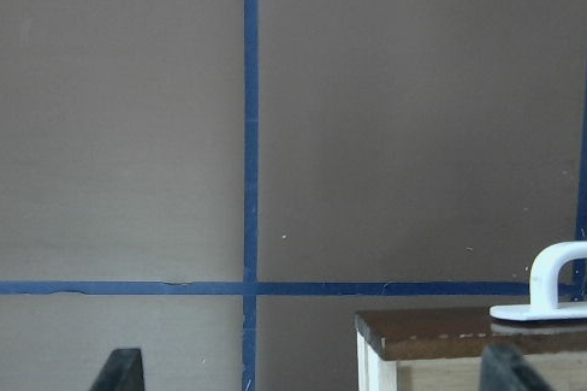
(1) What is the Euclidean distance from the gripper fingertips to the handle at (544, 307)?
1) 149 millimetres 2) 104 millimetres
Solution: 1
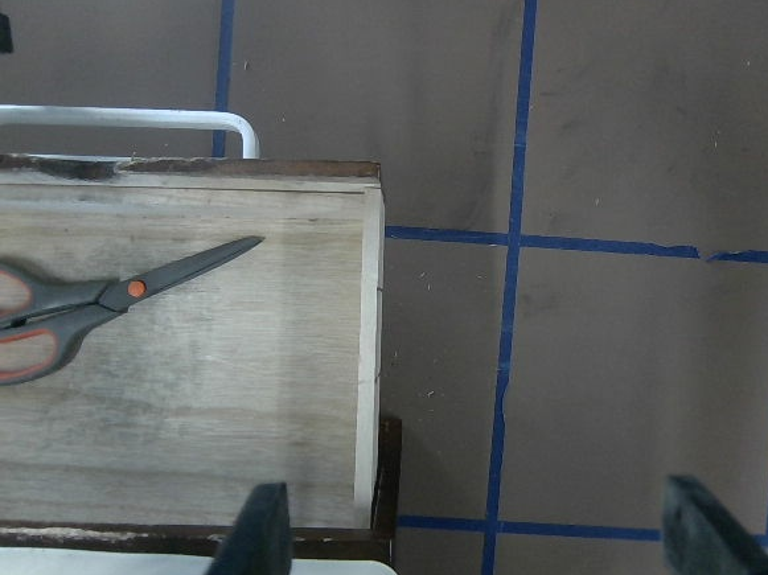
(2) What is the Euclidean distance from the gripper fingertips to the handle at (36, 349)?
1) 171 millimetres 2) 332 millimetres 3) 45 millimetres 4) 88 millimetres
Solution: 2
